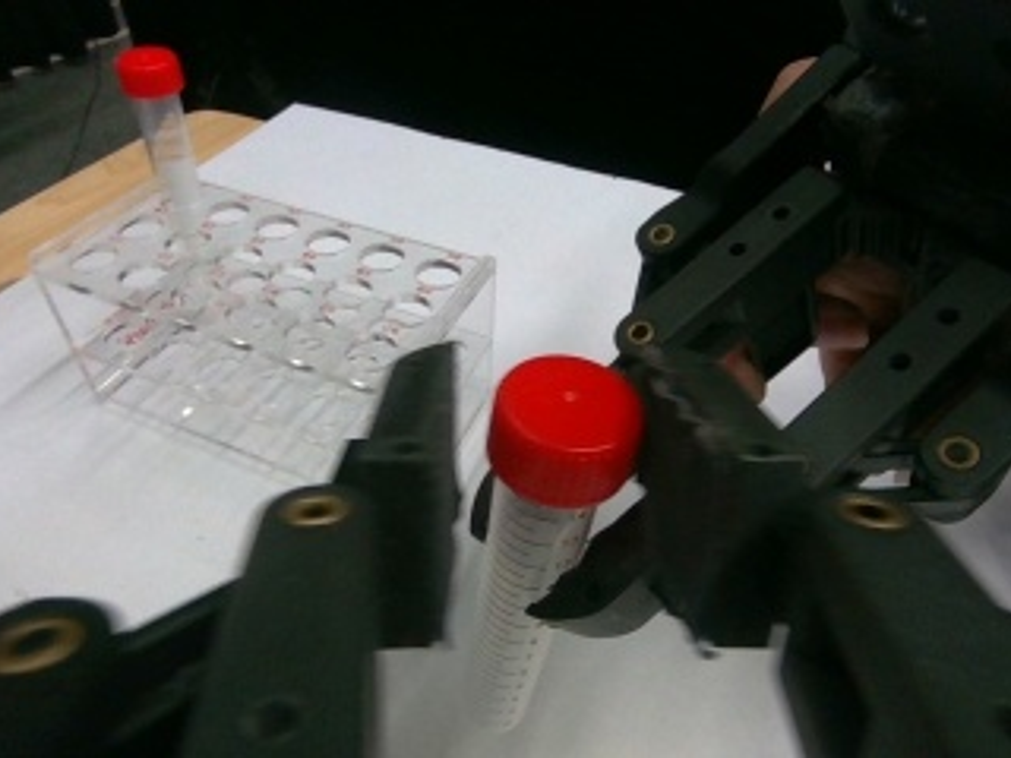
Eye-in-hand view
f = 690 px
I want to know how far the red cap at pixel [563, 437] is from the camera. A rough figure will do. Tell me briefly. About 9 centimetres from the camera.
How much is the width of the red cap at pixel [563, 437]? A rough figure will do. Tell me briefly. 2 centimetres
